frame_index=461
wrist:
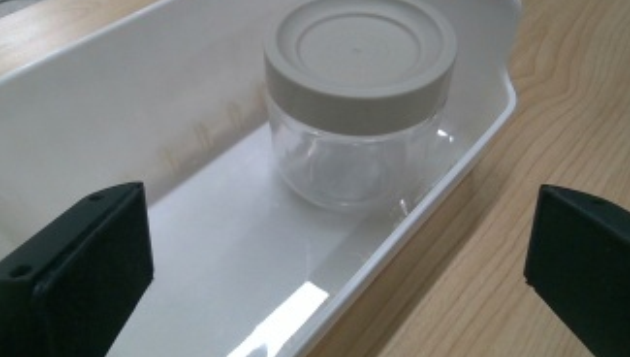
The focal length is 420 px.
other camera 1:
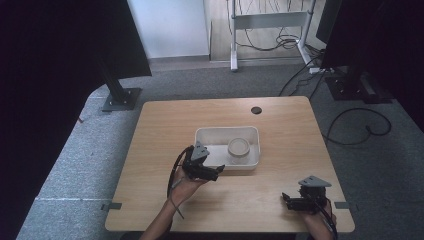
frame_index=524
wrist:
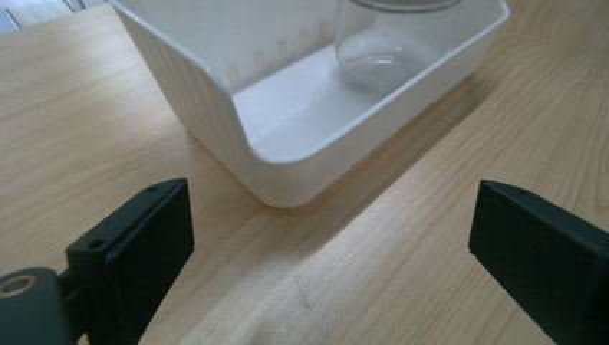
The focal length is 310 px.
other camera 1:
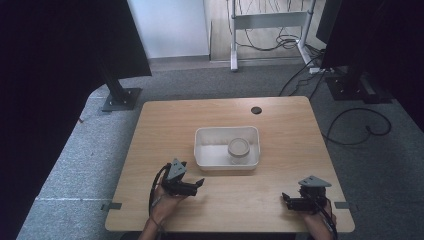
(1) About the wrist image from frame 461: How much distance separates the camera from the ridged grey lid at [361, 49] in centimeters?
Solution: approximately 17.7 cm
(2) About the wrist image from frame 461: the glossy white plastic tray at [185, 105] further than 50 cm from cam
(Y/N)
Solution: N
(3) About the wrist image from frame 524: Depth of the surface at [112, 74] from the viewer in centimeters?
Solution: approximately 28.2 cm
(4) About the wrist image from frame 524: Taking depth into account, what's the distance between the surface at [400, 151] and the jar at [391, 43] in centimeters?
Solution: approximately 6.9 cm
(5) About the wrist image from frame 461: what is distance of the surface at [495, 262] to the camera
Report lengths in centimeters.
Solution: approximately 20.9 cm
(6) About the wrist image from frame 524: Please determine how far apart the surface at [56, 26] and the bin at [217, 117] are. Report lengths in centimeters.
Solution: approximately 34.7 cm
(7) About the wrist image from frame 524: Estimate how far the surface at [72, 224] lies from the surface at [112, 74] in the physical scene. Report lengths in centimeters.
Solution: approximately 16.3 cm
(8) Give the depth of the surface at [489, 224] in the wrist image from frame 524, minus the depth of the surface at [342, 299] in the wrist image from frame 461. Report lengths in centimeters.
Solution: -5.7 cm
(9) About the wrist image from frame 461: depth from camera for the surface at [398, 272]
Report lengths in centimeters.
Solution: approximately 20.7 cm
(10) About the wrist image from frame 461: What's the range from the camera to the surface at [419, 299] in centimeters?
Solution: approximately 19.8 cm
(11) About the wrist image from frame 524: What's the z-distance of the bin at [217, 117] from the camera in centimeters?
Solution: approximately 14.1 cm
